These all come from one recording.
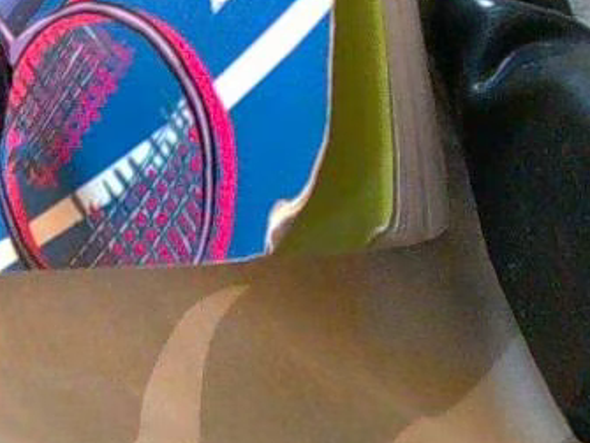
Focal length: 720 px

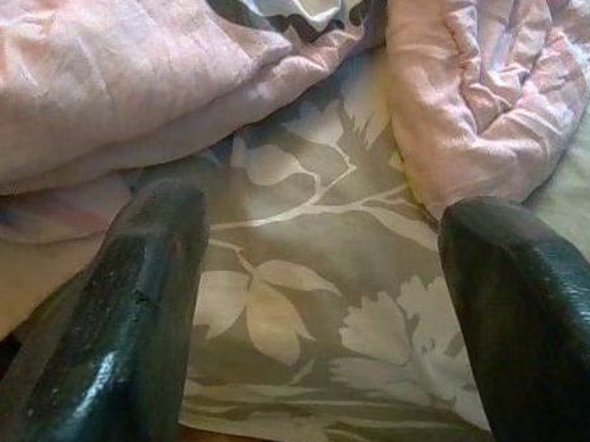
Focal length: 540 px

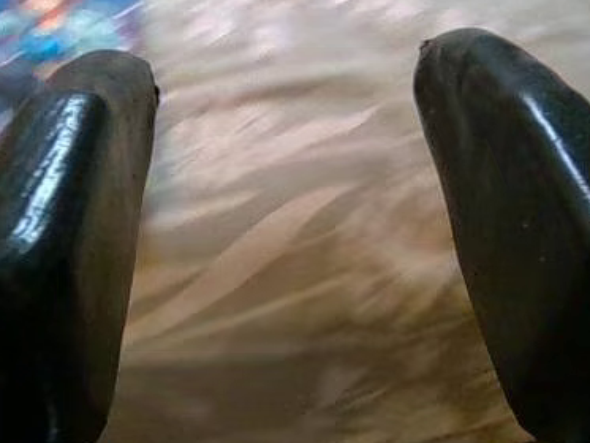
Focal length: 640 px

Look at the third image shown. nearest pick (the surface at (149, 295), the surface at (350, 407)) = the surface at (149, 295)
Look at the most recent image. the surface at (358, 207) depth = 31.0 cm
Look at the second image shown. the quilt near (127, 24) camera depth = 20.1 cm
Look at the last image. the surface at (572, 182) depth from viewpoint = 6.1 cm
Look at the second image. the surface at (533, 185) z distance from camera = 24.6 cm
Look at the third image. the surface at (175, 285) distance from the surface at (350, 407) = 14.6 cm
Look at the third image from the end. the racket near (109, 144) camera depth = 9.4 cm
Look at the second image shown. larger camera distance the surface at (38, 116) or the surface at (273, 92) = the surface at (273, 92)
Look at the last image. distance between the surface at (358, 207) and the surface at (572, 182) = 24.9 cm
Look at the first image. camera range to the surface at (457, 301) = 9.8 cm
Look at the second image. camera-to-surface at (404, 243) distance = 25.3 cm
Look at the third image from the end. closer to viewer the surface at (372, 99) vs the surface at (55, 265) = the surface at (372, 99)
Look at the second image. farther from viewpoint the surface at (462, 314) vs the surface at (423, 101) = the surface at (423, 101)
